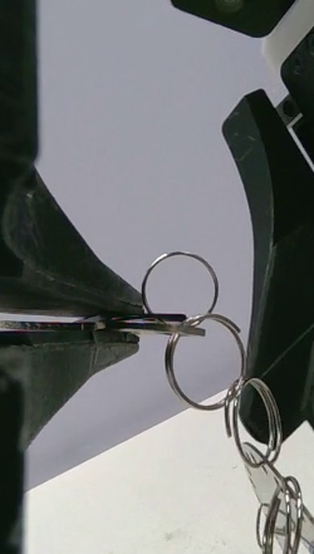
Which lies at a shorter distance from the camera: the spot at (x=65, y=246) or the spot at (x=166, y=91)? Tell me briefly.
Going with the spot at (x=65, y=246).
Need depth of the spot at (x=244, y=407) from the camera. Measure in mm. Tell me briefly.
Maybe 162 millimeters.
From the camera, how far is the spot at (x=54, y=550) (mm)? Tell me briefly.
Roughly 505 millimeters from the viewpoint.
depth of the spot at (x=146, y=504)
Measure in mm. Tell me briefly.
519 millimeters or so.
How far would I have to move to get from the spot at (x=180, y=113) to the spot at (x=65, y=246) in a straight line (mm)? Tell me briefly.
Roughly 695 millimeters.
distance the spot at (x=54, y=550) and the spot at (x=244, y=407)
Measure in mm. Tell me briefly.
Around 430 millimeters, point to point.
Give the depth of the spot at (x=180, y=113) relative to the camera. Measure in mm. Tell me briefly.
Somewhere near 754 millimeters.
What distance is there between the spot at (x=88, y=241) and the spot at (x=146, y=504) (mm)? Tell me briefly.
351 millimeters
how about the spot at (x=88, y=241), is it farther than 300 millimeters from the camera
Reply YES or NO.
YES
